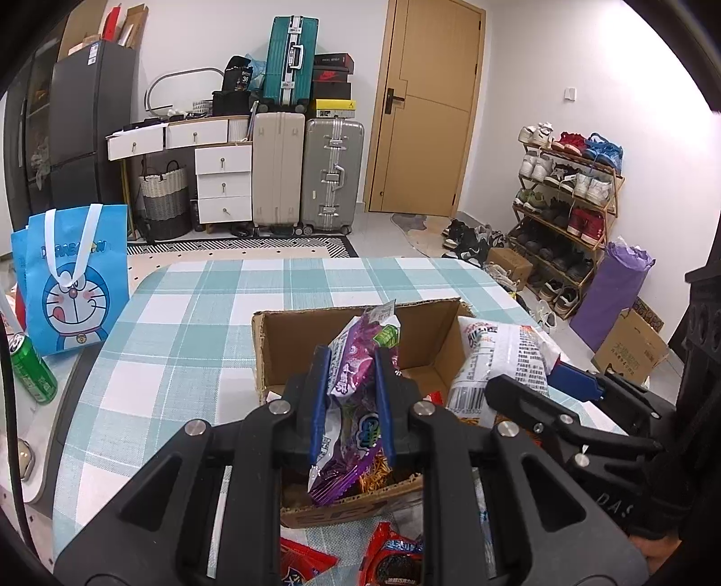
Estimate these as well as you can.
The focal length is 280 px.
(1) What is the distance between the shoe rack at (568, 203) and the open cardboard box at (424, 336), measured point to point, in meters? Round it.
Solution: 1.62 m
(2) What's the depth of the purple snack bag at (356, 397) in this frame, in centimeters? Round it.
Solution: 11 cm
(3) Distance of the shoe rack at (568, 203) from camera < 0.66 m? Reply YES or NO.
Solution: NO
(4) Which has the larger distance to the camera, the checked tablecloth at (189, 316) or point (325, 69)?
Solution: point (325, 69)
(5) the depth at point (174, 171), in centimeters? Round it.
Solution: 135 cm
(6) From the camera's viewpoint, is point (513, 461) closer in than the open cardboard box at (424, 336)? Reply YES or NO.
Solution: YES
